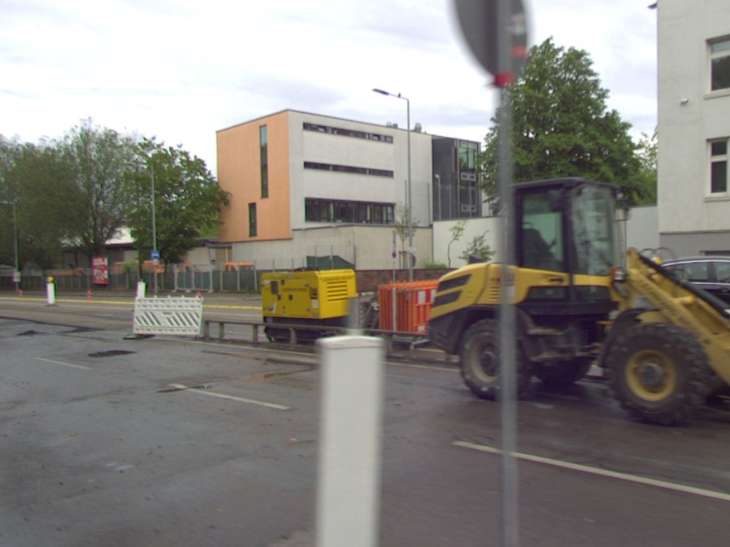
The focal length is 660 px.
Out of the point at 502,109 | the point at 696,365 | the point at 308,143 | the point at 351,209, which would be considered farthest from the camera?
the point at 351,209

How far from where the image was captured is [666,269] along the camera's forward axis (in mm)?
7079

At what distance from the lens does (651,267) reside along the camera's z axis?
737 centimetres

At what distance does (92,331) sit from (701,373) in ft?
63.1

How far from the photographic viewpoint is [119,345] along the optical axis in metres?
16.4

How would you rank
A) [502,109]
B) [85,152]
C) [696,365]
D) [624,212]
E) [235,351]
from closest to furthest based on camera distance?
[502,109] → [696,365] → [624,212] → [235,351] → [85,152]

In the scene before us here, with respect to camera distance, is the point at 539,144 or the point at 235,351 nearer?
the point at 235,351

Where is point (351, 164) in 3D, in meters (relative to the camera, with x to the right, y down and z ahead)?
(-1.11, -9.21, 58.06)

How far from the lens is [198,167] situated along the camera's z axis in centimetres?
6000

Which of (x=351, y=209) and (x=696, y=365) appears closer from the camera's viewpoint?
(x=696, y=365)

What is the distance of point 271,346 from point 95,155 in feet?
208

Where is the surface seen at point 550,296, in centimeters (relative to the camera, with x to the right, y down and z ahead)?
(217, 26, 754)

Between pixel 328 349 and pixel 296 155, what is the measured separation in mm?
42690

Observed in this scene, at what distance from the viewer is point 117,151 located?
234 feet

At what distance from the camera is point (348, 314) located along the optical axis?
48.1 ft

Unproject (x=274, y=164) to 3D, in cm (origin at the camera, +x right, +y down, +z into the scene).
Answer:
(-724, -871, 5559)

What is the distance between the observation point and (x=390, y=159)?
61.0 meters

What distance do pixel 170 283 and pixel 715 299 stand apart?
5584 centimetres

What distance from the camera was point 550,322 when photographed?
7.82 m

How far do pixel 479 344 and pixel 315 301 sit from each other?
21.8 ft

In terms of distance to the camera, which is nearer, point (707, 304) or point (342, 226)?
point (707, 304)

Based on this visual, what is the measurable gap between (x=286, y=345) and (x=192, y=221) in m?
45.1

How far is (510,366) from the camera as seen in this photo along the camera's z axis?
25.0 feet
